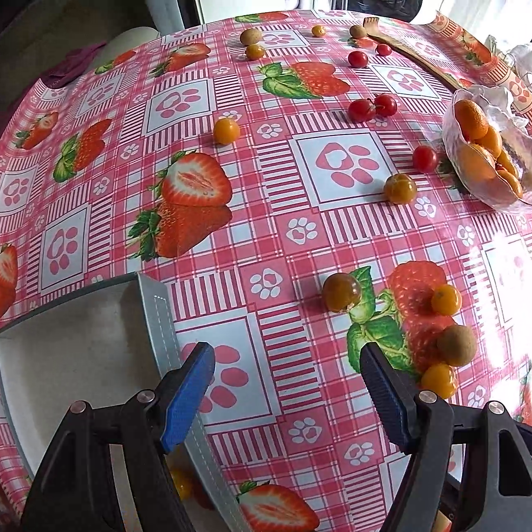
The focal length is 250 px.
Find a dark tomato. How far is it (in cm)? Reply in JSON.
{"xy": [341, 293], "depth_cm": 13.4}
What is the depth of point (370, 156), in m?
0.175
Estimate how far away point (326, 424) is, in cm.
13.5
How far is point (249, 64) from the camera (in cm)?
20.5
